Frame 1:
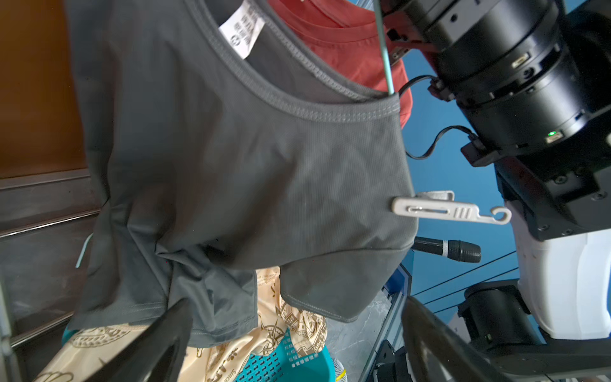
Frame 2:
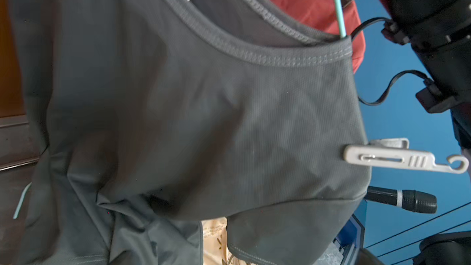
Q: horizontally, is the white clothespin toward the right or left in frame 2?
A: Right
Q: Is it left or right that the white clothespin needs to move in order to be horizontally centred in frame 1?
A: Left
